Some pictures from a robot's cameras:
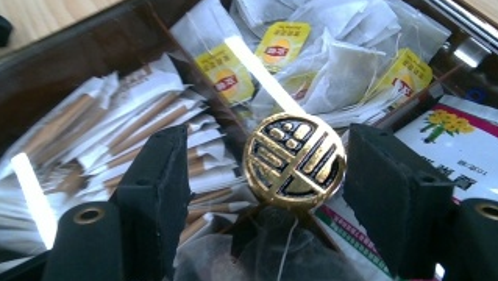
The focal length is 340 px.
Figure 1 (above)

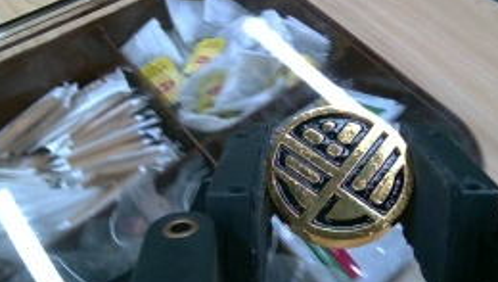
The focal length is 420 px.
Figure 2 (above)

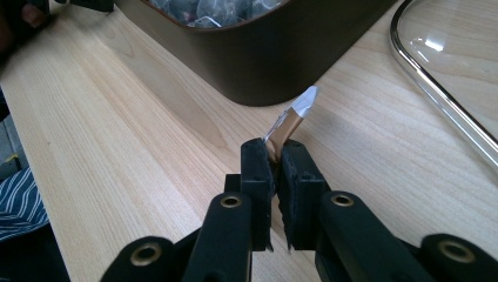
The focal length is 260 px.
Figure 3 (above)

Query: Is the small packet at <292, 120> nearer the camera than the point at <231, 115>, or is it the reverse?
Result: the small packet at <292, 120>
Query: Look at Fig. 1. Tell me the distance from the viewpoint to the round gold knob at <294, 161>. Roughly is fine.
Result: about 4 in
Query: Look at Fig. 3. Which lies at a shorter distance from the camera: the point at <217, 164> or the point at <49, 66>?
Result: the point at <217, 164>
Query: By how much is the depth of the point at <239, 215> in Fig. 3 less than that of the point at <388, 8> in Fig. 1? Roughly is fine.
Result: 4 in
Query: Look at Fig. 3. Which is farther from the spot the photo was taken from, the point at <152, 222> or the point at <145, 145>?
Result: the point at <145, 145>
